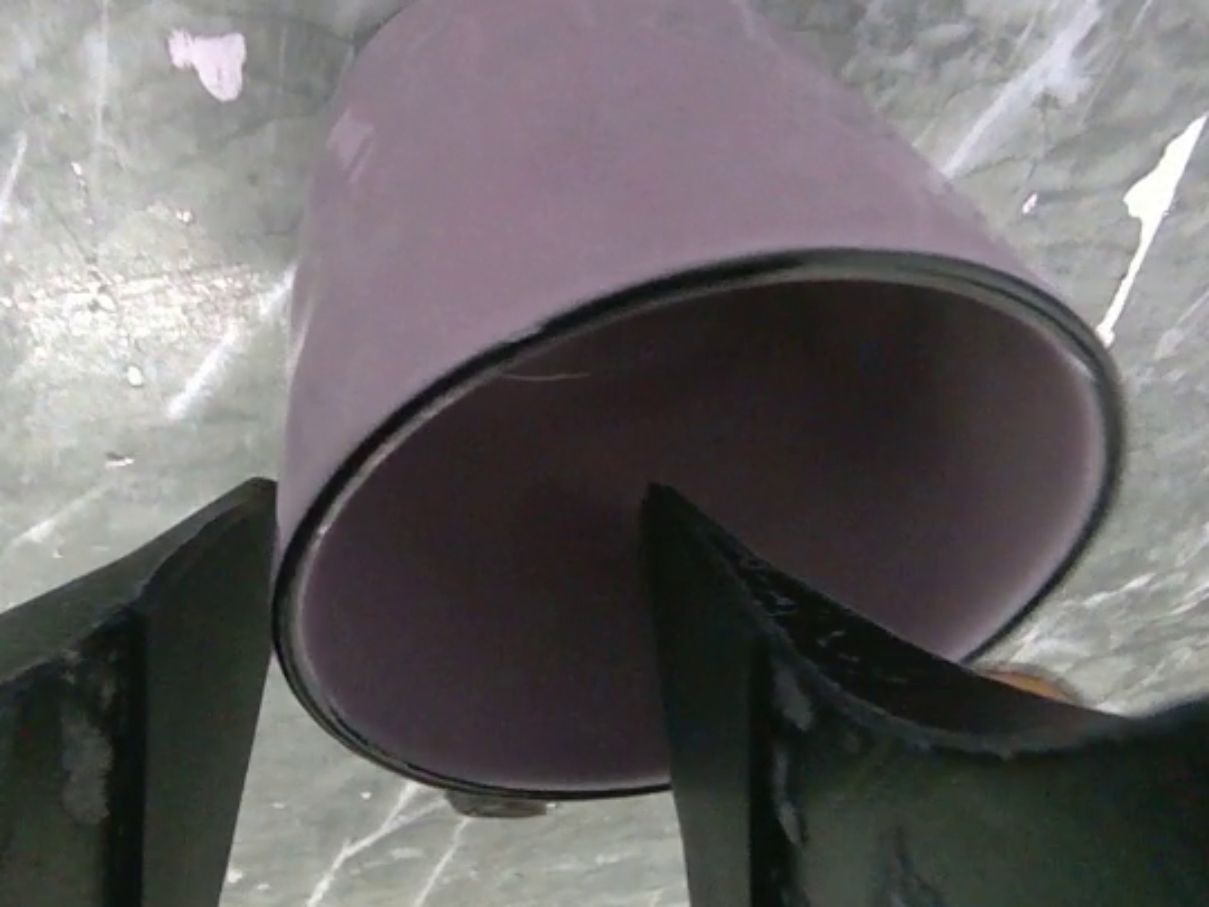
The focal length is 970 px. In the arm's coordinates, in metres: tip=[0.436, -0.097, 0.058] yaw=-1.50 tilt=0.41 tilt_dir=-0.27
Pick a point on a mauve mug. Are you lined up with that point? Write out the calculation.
Mauve mug: at (657, 278)
Spot straight below the gripper: (450, 444)
Error right in the picture ≈ 0.014 m
Error up in the picture ≈ 0.054 m
Picture right, in the arm's axes = (cos(yaw), sin(yaw)) = (cos(-1.50), sin(-1.50)) = (0.071, -0.997)
Picture up, in the arm's axes = (-sin(yaw), cos(yaw)) = (0.997, 0.071)
Move = error right * picture right + error up * picture up = 0.014 * (0.071, -0.997) + 0.054 * (0.997, 0.071) = (0.055, -0.010) m
New position = tip + move = (0.436, -0.097) + (0.055, -0.010) = (0.491, -0.107) m
Distance to move = sqrt(0.055^2 + (-0.010)^2) = 0.056 m
Lined up (within 0.02 m)? 0.056 >= 0.02, so no
